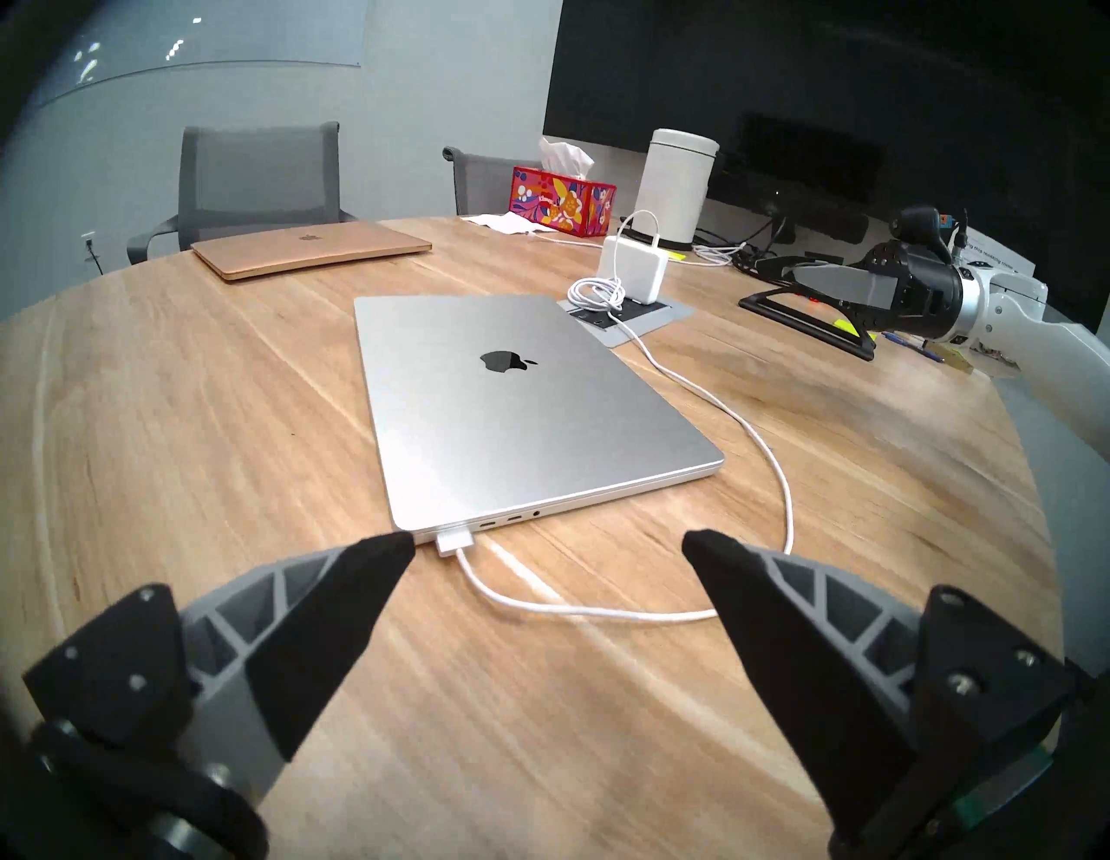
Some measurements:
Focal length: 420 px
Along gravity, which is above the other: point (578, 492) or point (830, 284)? Point (830, 284).
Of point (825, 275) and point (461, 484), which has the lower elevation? Point (461, 484).
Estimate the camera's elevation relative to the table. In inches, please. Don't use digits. Seven inches.
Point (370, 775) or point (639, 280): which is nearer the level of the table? Point (370, 775).
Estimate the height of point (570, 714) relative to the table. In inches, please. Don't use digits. Zero inches.
